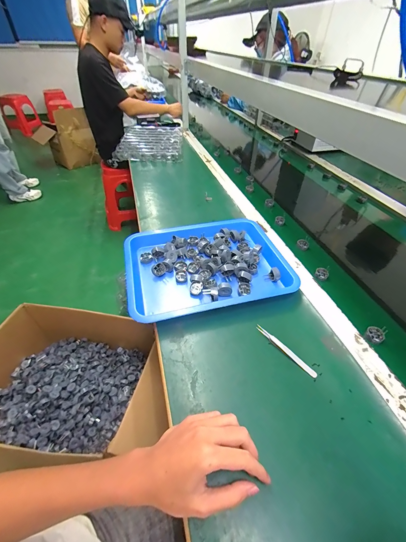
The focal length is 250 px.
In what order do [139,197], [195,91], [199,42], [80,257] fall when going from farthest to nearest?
[195,91], [199,42], [80,257], [139,197]

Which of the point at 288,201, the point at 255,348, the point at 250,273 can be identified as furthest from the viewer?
the point at 288,201

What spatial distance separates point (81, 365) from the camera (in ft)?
2.937

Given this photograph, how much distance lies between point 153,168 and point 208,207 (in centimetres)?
40.3

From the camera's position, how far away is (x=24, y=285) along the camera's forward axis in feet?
5.080

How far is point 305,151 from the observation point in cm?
113.2

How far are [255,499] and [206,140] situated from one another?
5.064ft

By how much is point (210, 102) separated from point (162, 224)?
2270 millimetres

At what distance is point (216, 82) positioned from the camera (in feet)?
4.295

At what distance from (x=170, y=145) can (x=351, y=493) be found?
1.204m

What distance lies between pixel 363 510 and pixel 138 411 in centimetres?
50.3

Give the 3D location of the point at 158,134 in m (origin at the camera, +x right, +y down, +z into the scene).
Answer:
(-0.219, -0.674, 1.217)

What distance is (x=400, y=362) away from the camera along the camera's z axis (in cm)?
48.3

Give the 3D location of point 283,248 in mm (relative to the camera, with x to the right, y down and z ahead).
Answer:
(198, -54, 601)

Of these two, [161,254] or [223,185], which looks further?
[223,185]

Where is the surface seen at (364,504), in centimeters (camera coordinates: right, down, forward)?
(18.0, 26.1, 27.5)

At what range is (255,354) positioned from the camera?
0.396m

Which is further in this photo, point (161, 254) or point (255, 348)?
point (161, 254)

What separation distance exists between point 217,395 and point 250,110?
1.799 metres

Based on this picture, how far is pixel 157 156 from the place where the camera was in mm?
1040

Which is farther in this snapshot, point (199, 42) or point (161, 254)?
point (199, 42)

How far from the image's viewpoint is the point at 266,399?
342 millimetres

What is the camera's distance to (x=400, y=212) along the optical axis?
0.772 metres
